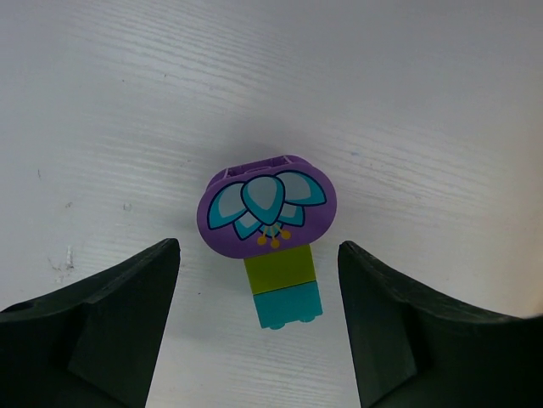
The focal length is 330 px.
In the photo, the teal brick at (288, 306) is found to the right of the gripper.
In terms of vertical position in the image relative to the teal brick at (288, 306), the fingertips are further up.
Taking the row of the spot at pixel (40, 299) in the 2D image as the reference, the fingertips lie above it.
